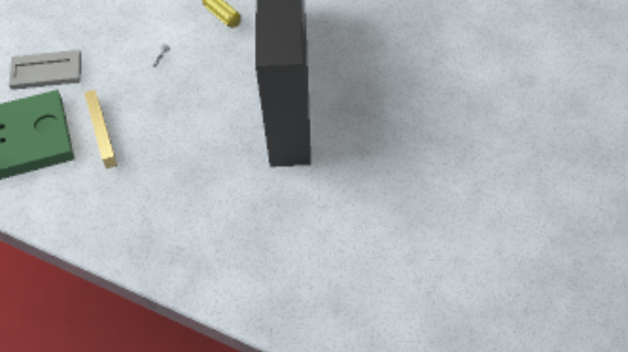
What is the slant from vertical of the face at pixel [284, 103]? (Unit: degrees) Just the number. 0
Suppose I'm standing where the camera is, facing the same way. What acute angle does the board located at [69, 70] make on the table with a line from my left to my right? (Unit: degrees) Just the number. 7
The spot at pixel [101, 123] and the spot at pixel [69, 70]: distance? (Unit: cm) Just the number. 10
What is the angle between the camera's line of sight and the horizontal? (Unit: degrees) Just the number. 56
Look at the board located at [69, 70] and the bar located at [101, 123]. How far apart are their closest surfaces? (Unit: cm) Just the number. 3
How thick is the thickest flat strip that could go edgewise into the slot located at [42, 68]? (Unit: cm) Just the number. 2
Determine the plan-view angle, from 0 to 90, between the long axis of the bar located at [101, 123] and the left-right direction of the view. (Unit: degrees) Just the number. 71
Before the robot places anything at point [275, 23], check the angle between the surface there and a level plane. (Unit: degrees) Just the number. 0
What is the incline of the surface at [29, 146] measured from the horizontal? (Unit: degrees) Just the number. 0
